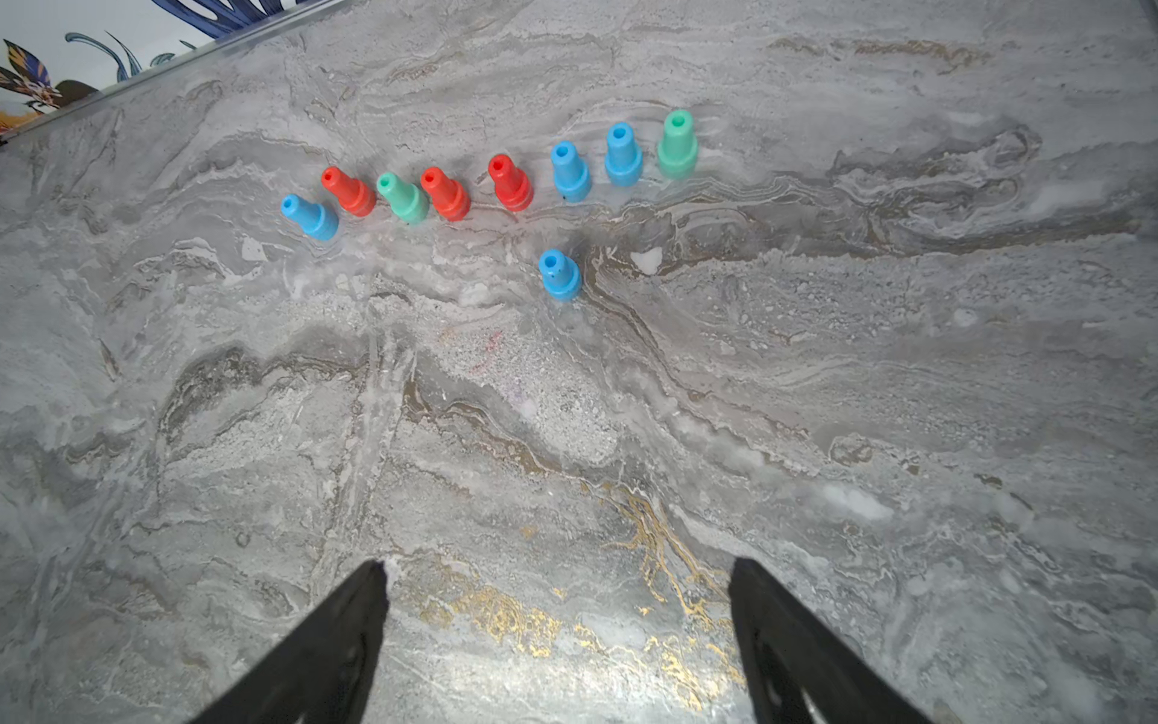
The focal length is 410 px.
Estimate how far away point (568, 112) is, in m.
0.314
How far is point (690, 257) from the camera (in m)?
0.271
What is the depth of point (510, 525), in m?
0.271
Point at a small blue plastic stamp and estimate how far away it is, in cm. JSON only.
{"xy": [556, 267], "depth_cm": 25.2}
